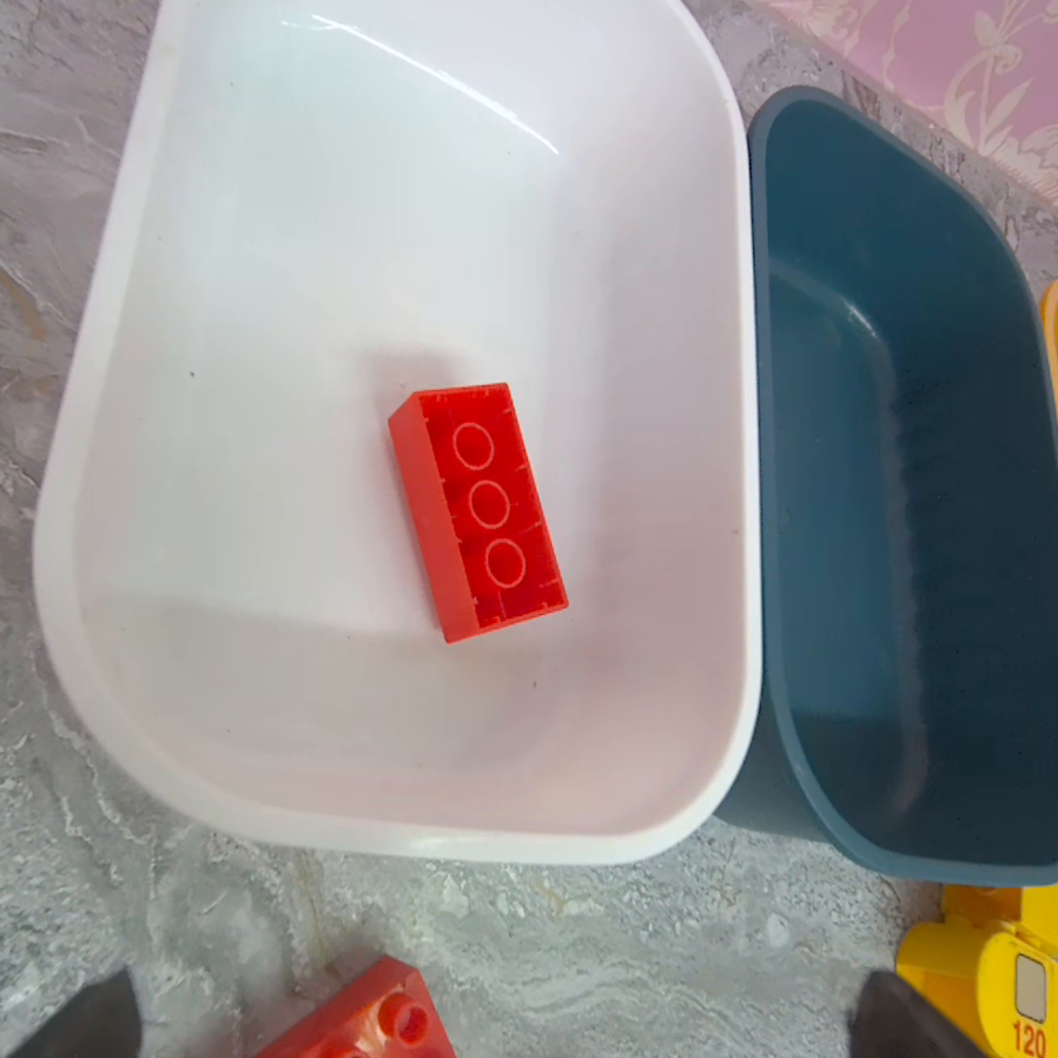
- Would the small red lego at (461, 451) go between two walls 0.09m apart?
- yes
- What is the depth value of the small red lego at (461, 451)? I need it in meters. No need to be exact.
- 0.23m
